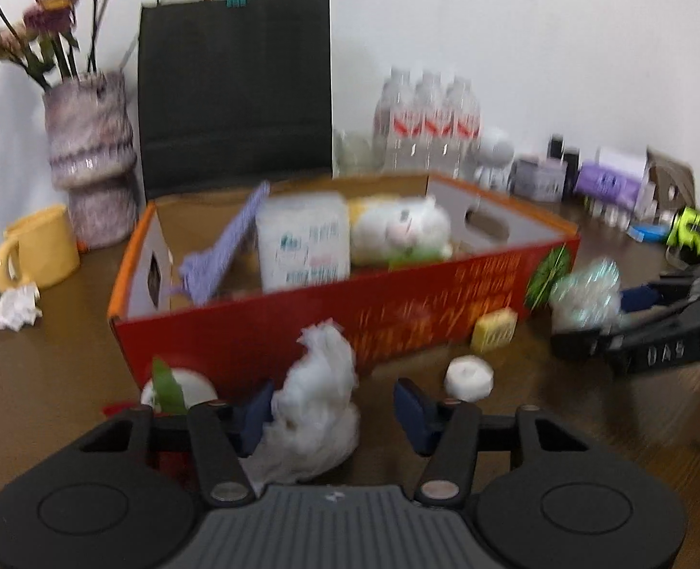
distance camera the surface at <538, 136>
In cm, please. No need to be exact.
Answer: Around 70 centimeters.
Seen from the camera, which is farther off, the surface at <565, 88> or the white crumpled wad at <318, 399>?
Answer: The surface at <565, 88>.
How much distance separates the camera from the surface at <259, 471>, in cm? No need to be exact.
Answer: Around 12 centimeters.
Quick sanity check: the surface at <129, 395> more than 10 centimeters out from the camera? (Y/N)
Answer: Y.
depth from camera for the surface at <352, 59>
In cm, please. No need to be exact.
Answer: Around 52 centimeters.
